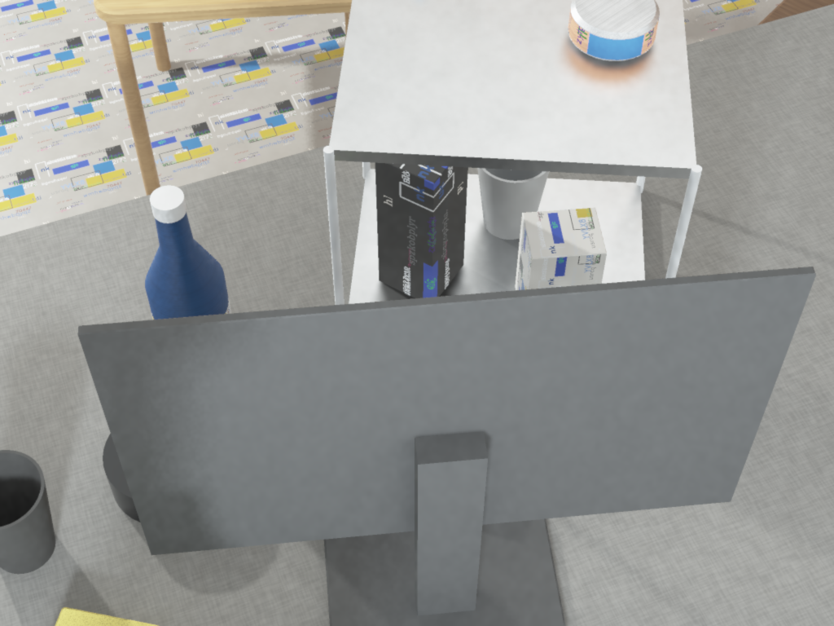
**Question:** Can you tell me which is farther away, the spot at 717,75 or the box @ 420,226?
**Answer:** the spot at 717,75

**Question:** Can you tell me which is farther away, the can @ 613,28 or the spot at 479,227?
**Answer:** the spot at 479,227

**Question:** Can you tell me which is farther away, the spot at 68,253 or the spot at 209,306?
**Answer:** the spot at 68,253

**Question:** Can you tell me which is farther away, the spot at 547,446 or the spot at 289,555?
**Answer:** the spot at 289,555

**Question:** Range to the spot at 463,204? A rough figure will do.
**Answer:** 5 feet

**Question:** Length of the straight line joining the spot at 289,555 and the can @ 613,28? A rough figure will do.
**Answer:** 2 feet

